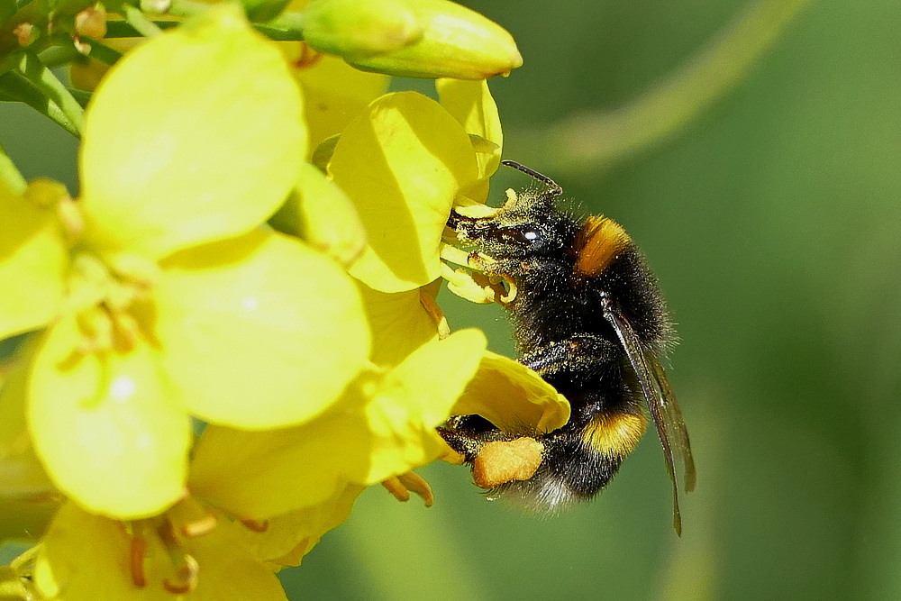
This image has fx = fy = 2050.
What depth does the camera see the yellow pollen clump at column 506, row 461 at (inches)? 3.6 in or so.
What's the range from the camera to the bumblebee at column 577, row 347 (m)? Approximately 0.094 m.
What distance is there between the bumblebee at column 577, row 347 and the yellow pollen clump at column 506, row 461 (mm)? Close to 7 mm.
